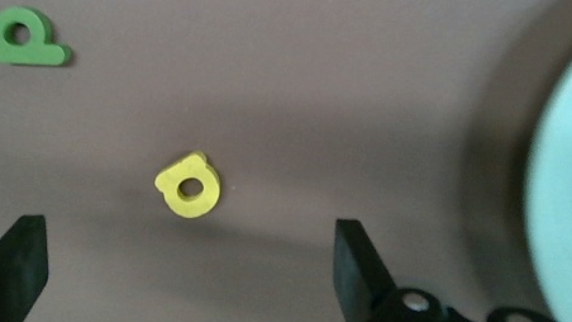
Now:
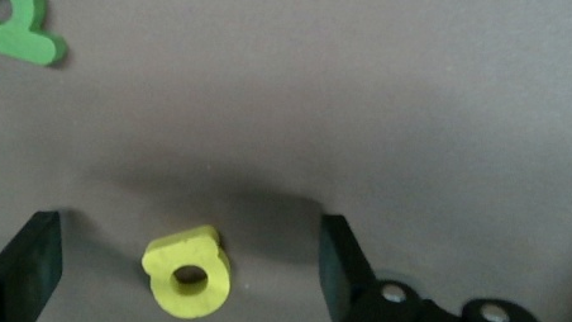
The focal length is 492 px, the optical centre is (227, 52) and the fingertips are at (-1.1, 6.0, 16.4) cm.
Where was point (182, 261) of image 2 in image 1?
[182, 176]
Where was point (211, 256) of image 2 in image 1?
[202, 169]
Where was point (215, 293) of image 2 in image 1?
[210, 195]
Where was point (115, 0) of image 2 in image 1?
[96, 11]
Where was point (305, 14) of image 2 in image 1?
out of view
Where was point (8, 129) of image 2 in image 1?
[46, 116]
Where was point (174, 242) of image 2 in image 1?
[174, 165]
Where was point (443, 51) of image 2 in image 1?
out of view
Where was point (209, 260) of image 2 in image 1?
[200, 172]
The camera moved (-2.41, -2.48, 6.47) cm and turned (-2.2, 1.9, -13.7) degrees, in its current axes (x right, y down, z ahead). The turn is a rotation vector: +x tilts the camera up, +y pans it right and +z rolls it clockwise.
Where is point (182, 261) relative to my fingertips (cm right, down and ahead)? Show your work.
In image 1: (182, 176)
Lens distortion: small
With the camera's turn undone = (182, 176) rotated by (2.2, -1.9, 13.7) degrees = (140, 141)
Parallax in y = 141 - 261 = -120 px
Pixels from centre = 141 - 52 = 89 px
Depth = (focal length * move down - pixels from centre * move ahead) / parallax = (492 * (-2.48) - 89 * 6.47) / (-120) = (-1220.16 - 575.83) / (-120) = -1795.99 / (-120) = 15.0 cm
Right of the camera = (x - centre x) * depth / focal length = (182 - 227) * 15.0 / 492 = -1.4 cm
Down from the camera = (y - centre y) * depth / focal length = (261 - 52) * 15.0 / 492 = 6.4 cm
From the fingertips = (right, down, depth) - fingertips = (-1.4, 6.4, 15.0) - (-1.1, 6.0, 16.4) = (-0.3, 0.4, -1.4) cm
Would closing now pinch that exact spot? yes
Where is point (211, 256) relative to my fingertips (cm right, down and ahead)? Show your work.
In image 1: (202, 169)
Lens distortion: small
With the camera's turn undone = (202, 169) rotated by (2.2, -1.9, 13.7) degrees = (161, 139)
Parallax in y = 139 - 256 = -117 px
Pixels from centre = 139 - 52 = 87 px
Depth = (focal length * move down - pixels from centre * move ahead) / parallax = (492 * (-2.48) - 87 * 6.47) / (-117) = (-1220.16 - 562.89) / (-117) = -1783.05 / (-117) = 15.2 cm
Right of the camera = (x - centre x) * depth / focal length = (211 - 227) * 15.2 / 492 = -0.5 cm
Down from the camera = (y - centre y) * depth / focal length = (256 - 52) * 15.2 / 492 = 6.3 cm
From the fingertips = (right, down, depth) - fingertips = (-0.5, 6.3, 15.2) - (-1.1, 6.0, 16.4) = (0.6, 0.3, -1.2) cm
Would closing now pinch that exact spot? yes
